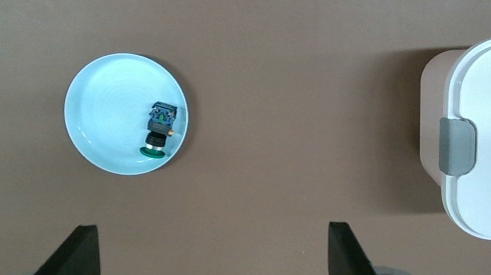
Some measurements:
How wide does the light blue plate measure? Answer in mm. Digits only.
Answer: 184
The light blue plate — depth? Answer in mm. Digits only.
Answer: 583
